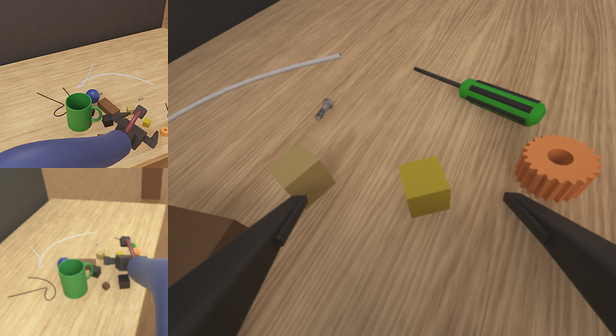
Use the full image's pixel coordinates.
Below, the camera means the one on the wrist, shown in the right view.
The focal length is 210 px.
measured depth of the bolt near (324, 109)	0.20 m.
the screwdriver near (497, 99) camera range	0.15 m.
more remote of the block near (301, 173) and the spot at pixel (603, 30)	The spot at pixel (603, 30).
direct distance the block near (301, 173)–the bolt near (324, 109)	0.09 m.
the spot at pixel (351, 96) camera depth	0.21 m.
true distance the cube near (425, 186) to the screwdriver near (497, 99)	0.09 m.
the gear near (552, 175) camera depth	0.10 m.
